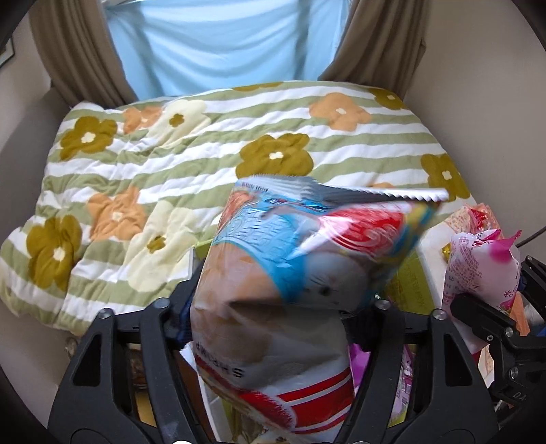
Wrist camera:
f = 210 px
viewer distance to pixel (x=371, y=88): 0.96 m
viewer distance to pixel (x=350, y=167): 0.66 m
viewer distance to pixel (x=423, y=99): 0.85 m
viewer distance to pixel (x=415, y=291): 0.19 m
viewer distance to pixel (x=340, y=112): 0.82 m
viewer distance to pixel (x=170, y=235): 0.53 m
